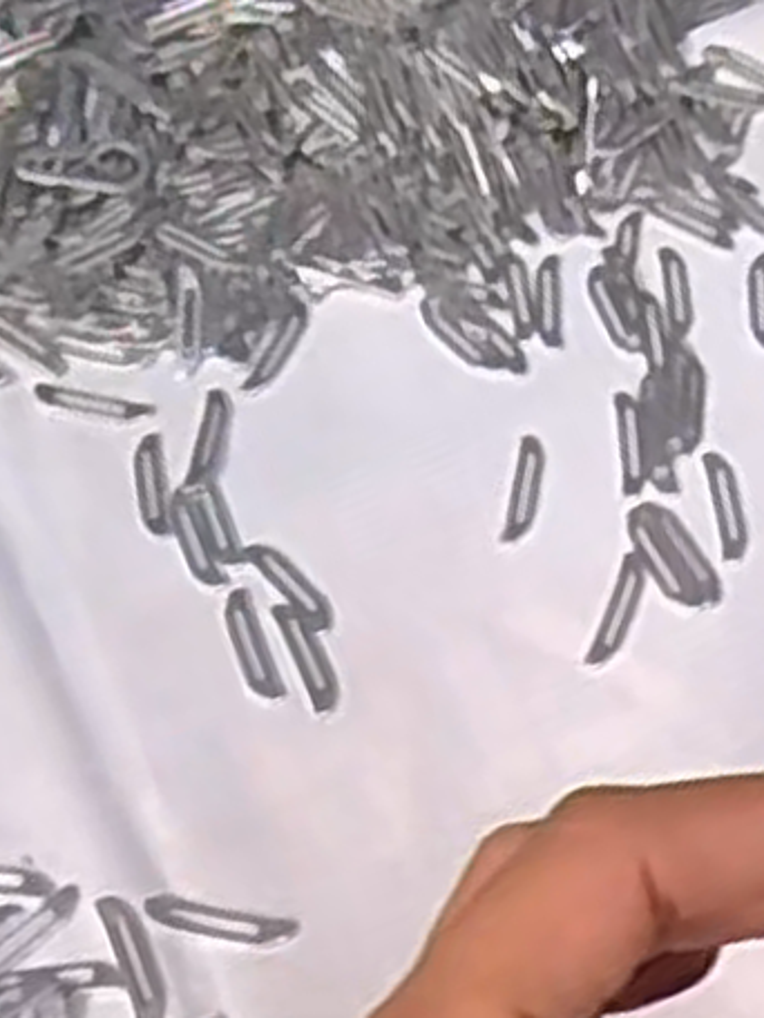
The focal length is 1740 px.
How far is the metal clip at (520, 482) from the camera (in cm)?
45.2
